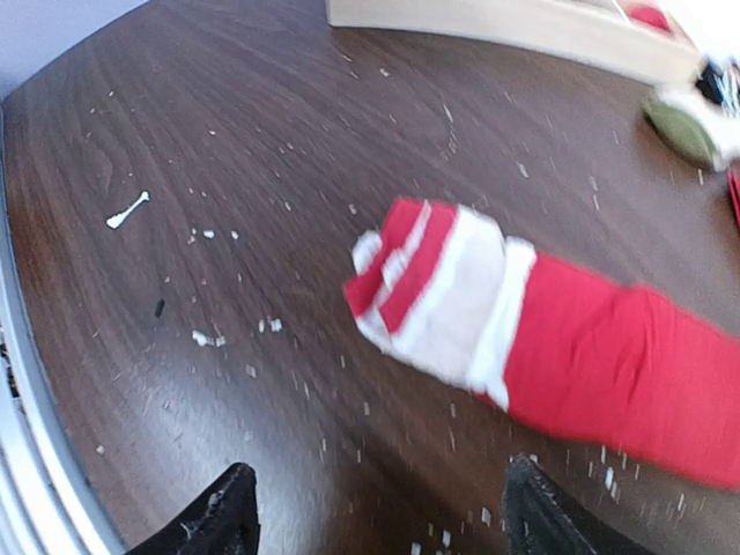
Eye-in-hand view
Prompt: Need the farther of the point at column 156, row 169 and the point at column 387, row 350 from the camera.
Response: the point at column 156, row 169

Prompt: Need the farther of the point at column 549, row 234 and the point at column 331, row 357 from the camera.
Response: the point at column 549, row 234

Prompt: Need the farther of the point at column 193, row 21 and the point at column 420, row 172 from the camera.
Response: the point at column 193, row 21

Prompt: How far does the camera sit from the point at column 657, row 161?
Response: about 22.5 cm

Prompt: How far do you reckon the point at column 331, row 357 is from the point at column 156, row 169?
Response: about 16.6 cm

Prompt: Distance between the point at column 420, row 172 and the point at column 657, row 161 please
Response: about 18.0 cm

